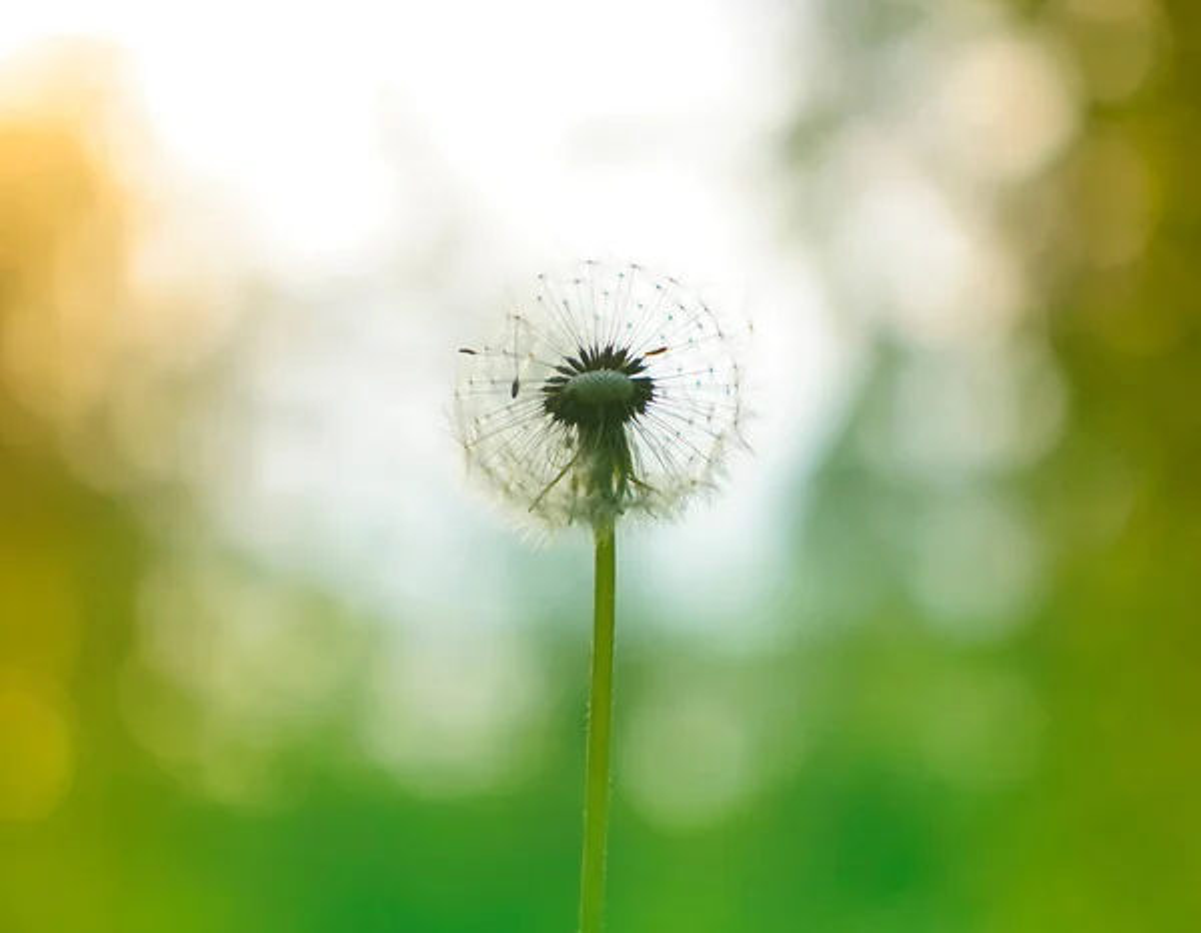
Q: The dark center of seed head at (597, 391) length? Tell me briefly.
A: It measures roughly 0.6 inches.
Q: How far does the camera sit from the dark center of seed head at (597, 391)? Tell me briefly.
A: About 10.9 inches from the camera.
